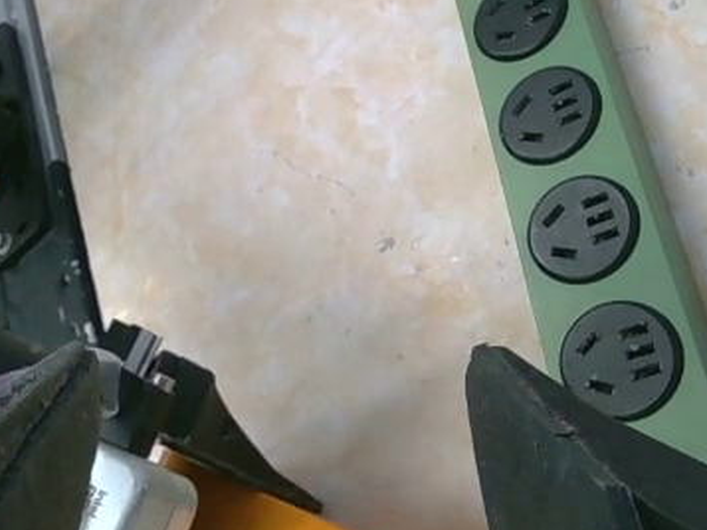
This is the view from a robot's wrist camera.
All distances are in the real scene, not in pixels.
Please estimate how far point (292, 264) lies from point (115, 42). 22.9cm
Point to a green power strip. (591, 218)
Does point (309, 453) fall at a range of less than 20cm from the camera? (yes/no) no
